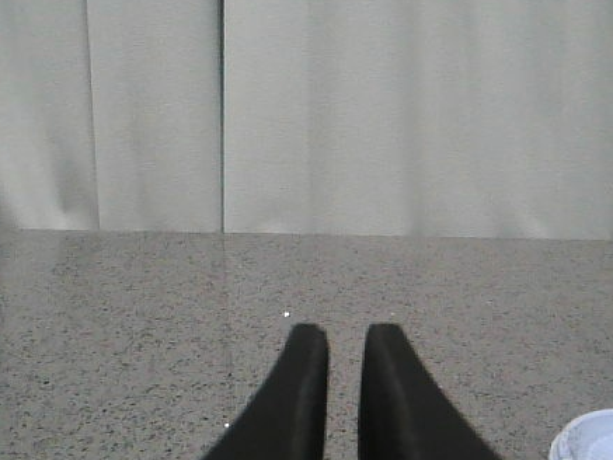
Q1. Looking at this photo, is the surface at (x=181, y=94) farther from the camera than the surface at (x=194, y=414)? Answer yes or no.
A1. yes

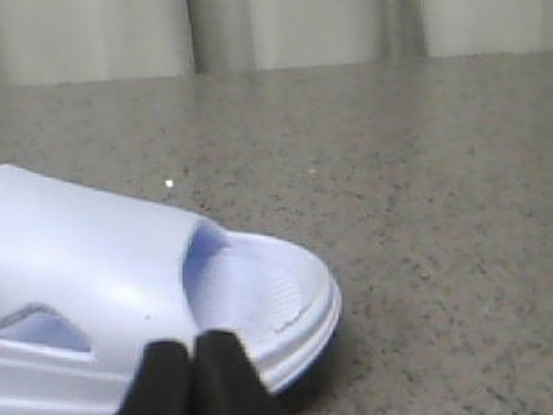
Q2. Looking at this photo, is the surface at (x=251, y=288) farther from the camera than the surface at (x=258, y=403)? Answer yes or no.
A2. yes

